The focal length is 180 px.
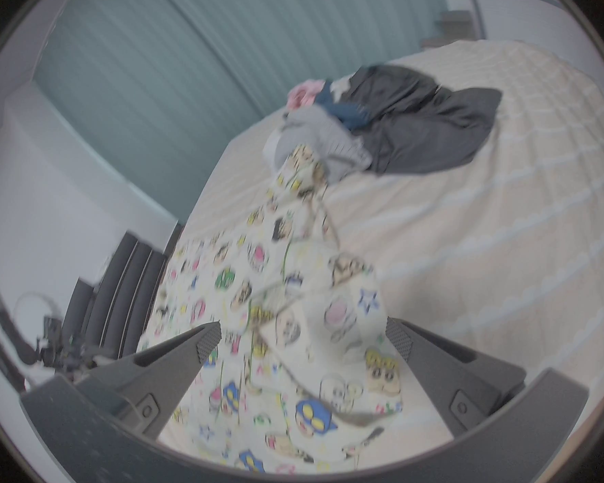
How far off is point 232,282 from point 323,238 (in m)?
0.184

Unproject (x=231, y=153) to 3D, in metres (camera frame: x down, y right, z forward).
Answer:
(-0.478, -0.381, 0.856)

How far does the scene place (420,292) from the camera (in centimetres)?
16.2

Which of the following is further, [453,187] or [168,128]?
[168,128]

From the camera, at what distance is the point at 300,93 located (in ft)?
1.282

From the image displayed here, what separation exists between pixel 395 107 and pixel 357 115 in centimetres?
7.3

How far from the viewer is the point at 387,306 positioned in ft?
0.570

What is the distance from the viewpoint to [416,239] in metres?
0.191

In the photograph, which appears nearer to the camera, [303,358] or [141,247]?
[303,358]

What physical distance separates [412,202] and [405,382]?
21.4 centimetres

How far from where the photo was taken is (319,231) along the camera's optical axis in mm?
242

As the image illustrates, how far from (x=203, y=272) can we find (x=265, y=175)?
0.298 meters

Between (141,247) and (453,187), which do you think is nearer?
(453,187)

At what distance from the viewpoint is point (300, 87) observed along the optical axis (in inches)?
14.88

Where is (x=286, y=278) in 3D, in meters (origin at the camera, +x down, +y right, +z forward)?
(0.042, -0.017, 0.198)

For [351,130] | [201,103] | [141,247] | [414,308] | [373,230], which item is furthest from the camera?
[141,247]

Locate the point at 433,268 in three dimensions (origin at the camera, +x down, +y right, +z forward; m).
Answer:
(0.030, 0.144, 0.166)

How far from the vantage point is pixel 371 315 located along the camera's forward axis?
0.177m

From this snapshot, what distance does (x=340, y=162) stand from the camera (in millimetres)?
289

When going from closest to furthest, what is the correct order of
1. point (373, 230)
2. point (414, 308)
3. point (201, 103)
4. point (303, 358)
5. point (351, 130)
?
point (414, 308) → point (303, 358) → point (373, 230) → point (351, 130) → point (201, 103)

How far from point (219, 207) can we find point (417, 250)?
1.775 feet

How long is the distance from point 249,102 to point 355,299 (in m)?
1.477

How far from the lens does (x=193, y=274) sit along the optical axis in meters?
0.384
